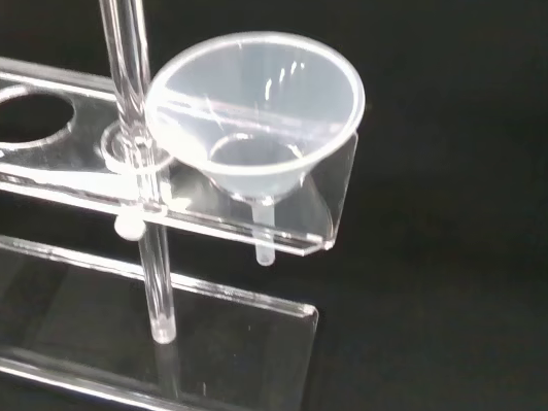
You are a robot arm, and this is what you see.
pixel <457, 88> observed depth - 63 cm
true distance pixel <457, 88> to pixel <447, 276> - 24 cm
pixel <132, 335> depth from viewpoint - 43 cm
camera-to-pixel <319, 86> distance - 27 cm
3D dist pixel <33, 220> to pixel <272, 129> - 28 cm
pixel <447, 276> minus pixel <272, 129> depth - 19 cm
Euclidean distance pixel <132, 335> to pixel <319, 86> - 24 cm
